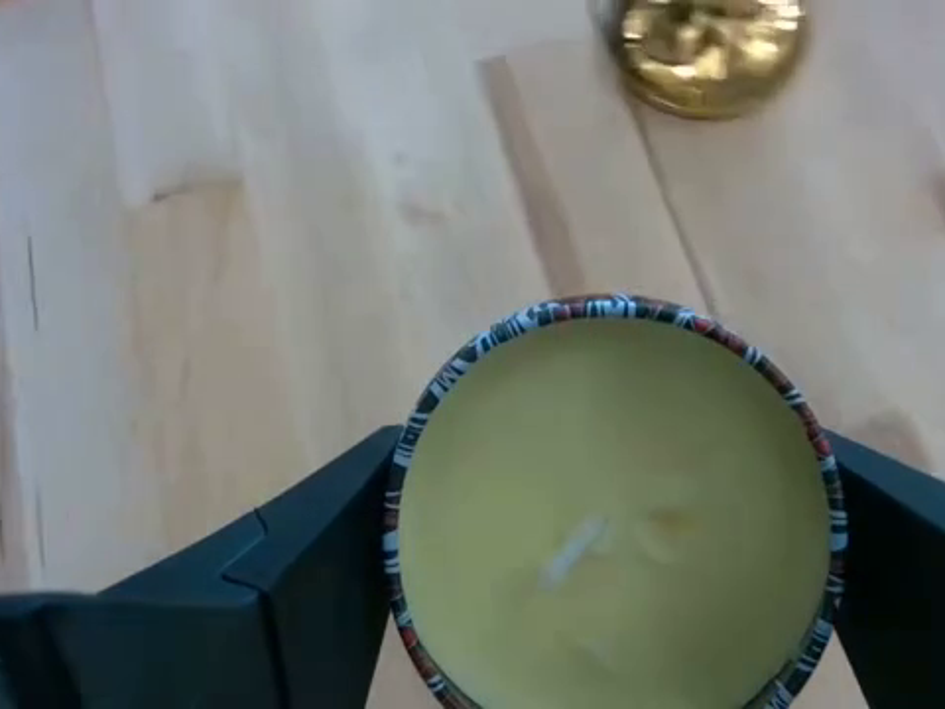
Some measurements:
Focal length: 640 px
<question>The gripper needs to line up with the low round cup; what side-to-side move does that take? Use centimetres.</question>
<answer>0.2 left</answer>
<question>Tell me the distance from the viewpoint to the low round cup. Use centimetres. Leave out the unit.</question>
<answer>8.8</answer>
